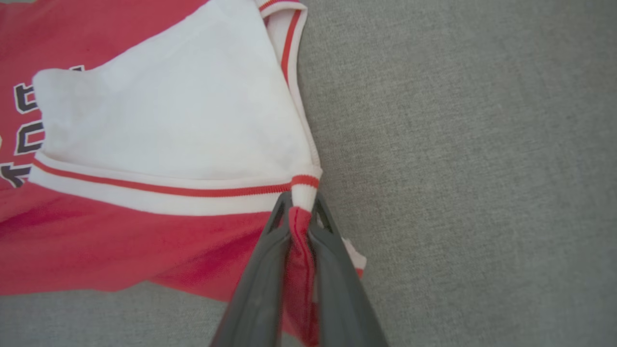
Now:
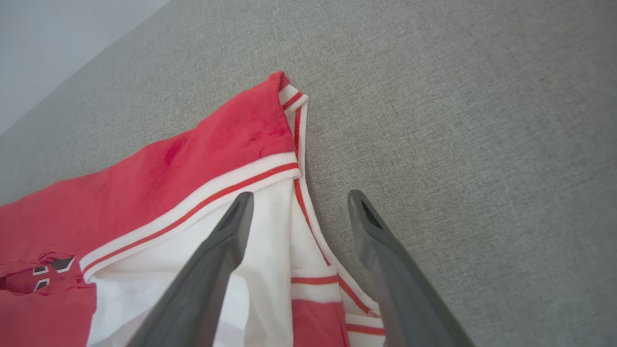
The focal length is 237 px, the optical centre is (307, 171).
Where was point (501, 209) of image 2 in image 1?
[504, 256]
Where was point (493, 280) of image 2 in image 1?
[483, 332]
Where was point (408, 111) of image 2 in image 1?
[423, 123]
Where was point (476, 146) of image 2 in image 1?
[491, 180]
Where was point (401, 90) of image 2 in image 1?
[418, 96]
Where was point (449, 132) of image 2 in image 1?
[464, 158]
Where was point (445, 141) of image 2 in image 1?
[459, 167]
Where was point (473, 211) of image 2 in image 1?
[475, 253]
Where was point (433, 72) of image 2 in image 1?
[457, 82]
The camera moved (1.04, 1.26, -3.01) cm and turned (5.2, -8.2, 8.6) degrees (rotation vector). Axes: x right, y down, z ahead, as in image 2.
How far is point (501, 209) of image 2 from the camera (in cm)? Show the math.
Match in image 1: (504, 256)
Lens distortion: too large to triangulate
Depth by eye ≈ 11.6 cm
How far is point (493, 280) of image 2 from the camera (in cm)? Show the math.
Match in image 1: (483, 332)
Lens distortion: too large to triangulate
Depth by eye ≈ 11.0 cm
